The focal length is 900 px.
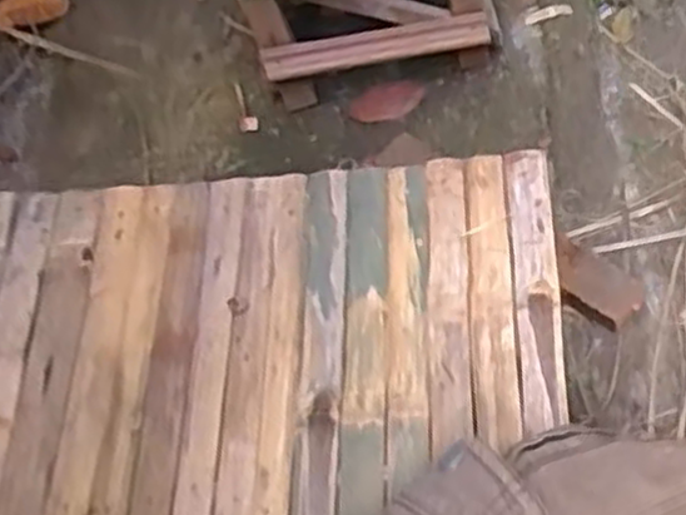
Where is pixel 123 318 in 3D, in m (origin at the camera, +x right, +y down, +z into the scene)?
(-0.147, 0.046, 0.711)

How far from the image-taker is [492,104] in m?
1.264

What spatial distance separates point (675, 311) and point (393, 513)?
65.7 centimetres

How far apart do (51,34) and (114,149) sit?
267 millimetres

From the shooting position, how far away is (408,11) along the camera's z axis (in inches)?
48.94

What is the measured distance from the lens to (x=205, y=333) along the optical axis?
0.698 meters

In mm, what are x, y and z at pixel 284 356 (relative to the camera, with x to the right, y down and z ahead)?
(-36, 71, 672)

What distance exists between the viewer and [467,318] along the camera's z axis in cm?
64.2

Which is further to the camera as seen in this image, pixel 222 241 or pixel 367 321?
pixel 222 241

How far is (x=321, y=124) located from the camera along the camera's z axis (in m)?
1.319

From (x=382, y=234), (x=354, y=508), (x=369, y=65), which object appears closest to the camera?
(x=354, y=508)

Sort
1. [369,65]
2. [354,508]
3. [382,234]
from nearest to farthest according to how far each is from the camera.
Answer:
[354,508] < [382,234] < [369,65]

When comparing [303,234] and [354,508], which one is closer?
[354,508]

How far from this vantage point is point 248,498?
2.051ft

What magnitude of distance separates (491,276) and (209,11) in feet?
3.174

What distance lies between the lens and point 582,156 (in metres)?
1.201

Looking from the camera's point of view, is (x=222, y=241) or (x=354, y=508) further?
(x=222, y=241)

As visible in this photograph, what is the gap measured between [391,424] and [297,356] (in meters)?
0.088

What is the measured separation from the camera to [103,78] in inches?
55.29

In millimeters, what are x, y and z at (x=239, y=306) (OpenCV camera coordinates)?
(-68, 37, 701)

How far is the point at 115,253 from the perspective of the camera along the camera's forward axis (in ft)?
2.440

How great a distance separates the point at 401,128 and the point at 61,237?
60.9 centimetres

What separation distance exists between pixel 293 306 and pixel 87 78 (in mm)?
828
